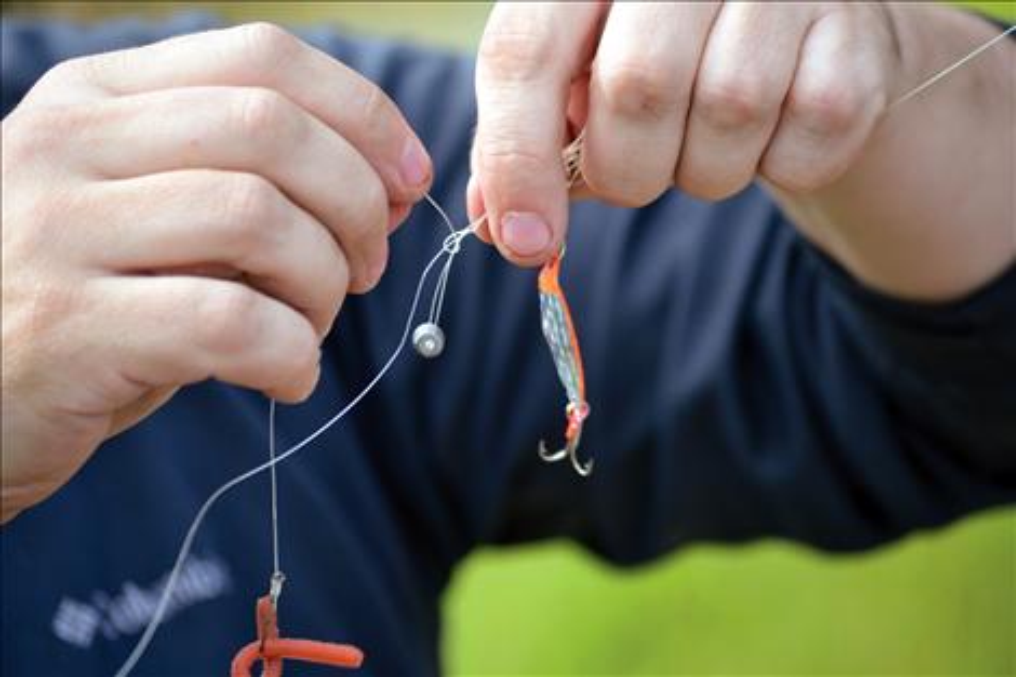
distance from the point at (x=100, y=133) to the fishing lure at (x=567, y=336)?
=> ~10.3 cm.
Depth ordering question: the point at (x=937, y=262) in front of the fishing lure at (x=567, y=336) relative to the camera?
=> Nope.
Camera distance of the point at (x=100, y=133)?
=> ~38.2 cm.
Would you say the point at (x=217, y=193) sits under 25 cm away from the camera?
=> Nope.
